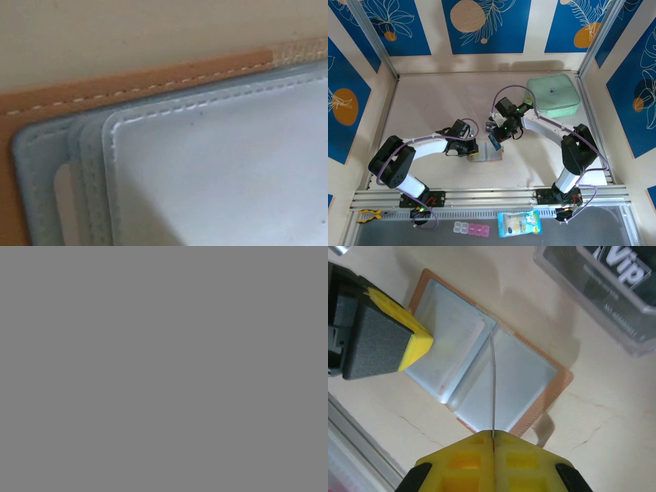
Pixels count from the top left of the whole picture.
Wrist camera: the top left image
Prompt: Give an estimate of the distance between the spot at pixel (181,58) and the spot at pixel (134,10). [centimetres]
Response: 1cm

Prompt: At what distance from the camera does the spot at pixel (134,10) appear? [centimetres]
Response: 8cm

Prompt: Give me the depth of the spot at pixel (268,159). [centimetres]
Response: 9cm

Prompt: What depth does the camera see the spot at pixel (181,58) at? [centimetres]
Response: 8cm

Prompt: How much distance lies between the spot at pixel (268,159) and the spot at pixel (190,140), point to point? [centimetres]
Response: 2cm

